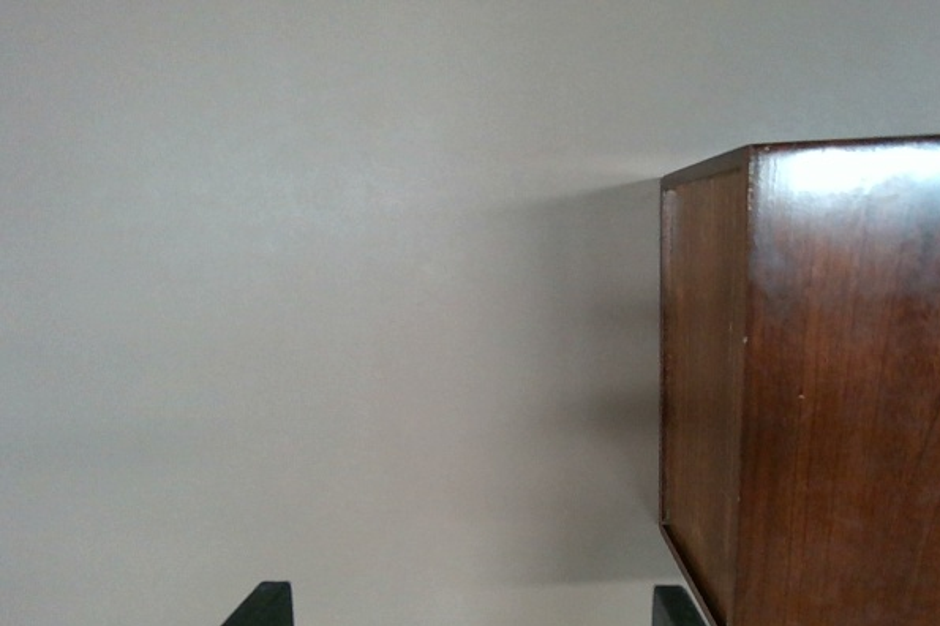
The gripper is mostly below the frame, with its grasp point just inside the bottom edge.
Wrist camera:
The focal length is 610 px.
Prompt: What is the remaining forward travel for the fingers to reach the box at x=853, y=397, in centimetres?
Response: 22.5 centimetres.

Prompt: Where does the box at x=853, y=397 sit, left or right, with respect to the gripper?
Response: Right.

